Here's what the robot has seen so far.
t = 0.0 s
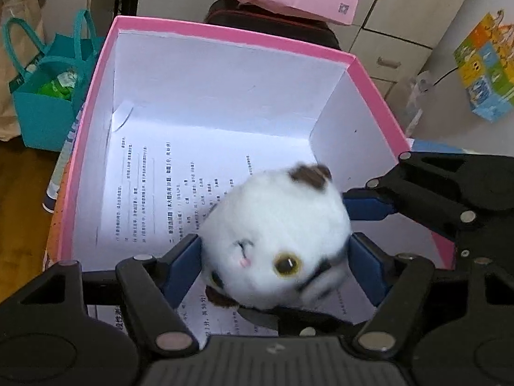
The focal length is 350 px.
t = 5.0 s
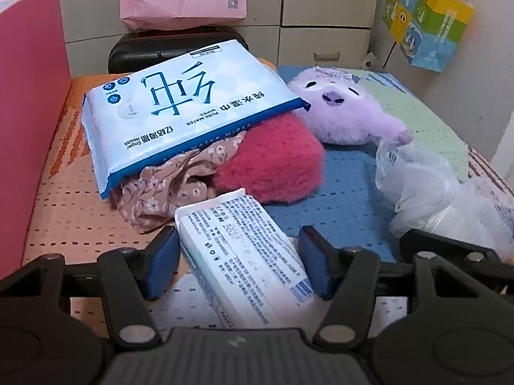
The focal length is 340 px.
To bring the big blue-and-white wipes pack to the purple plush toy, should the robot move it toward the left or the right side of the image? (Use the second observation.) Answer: Right.
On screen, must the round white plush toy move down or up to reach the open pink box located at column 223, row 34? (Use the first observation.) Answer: Up.
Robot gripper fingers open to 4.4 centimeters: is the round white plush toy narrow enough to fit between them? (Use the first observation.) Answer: No.
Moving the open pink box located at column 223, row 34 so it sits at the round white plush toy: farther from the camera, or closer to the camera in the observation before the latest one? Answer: Closer.
